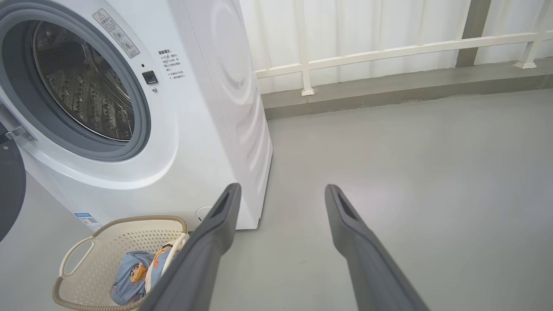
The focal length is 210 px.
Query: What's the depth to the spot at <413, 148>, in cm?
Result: About 78.3 centimetres.
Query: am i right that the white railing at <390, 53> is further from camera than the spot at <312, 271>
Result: Yes.
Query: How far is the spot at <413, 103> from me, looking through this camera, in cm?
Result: About 106.2 centimetres from the camera.
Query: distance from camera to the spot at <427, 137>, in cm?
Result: Roughly 81.8 centimetres.
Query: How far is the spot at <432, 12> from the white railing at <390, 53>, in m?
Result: 0.242 metres
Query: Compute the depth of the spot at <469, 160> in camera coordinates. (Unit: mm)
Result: Somewhere near 678 millimetres.
